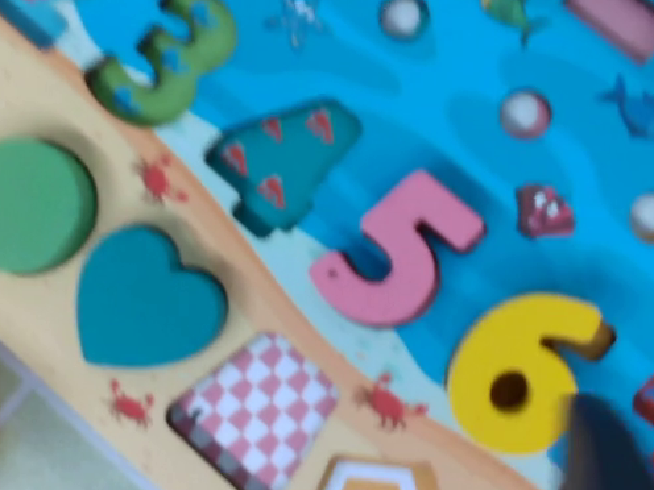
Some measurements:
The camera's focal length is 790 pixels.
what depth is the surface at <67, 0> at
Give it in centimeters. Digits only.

20.6

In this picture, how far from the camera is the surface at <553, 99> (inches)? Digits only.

7.4

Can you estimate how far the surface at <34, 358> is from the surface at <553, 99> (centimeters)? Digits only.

14.0

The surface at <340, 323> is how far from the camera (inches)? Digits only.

7.4

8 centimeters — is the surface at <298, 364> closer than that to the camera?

No

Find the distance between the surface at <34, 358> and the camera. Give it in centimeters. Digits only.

19.9

